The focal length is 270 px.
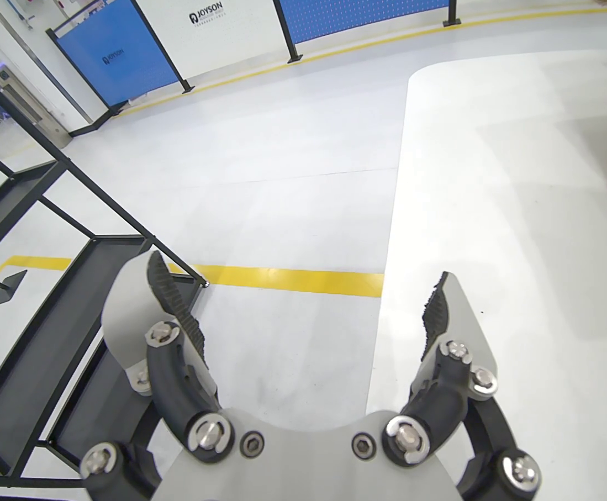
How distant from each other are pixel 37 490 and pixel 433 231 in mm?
1653

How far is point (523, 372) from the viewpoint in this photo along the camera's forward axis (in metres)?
0.181

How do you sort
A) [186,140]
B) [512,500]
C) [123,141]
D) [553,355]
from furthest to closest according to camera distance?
[123,141] > [186,140] > [553,355] > [512,500]

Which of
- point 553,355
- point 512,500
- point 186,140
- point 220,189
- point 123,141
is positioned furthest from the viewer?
point 123,141

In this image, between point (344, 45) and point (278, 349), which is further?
point (344, 45)

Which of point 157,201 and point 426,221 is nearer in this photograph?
point 426,221

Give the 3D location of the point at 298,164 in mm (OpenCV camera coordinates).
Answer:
(-28, -485, 1523)

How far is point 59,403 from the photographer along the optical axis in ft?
3.335

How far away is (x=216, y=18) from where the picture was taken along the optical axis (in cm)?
251.8

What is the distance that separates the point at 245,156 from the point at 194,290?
1016mm

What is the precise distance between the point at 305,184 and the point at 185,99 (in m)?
2.412

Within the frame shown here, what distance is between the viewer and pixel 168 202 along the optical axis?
1719 millimetres

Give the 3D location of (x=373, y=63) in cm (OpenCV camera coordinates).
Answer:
(53.8, -143.9, 203.4)

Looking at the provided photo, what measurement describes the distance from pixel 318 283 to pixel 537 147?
2.639 feet

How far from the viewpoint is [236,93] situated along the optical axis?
2528 mm

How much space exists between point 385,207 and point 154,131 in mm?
2564

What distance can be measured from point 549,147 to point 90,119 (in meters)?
4.759

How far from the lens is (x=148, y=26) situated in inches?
106.04

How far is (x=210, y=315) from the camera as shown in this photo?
3.567 feet

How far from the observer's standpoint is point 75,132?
3602 mm

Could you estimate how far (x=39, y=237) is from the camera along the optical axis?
2.070m

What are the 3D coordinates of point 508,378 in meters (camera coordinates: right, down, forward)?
(0.150, 0.093, 0.181)

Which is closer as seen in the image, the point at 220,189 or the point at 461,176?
the point at 461,176
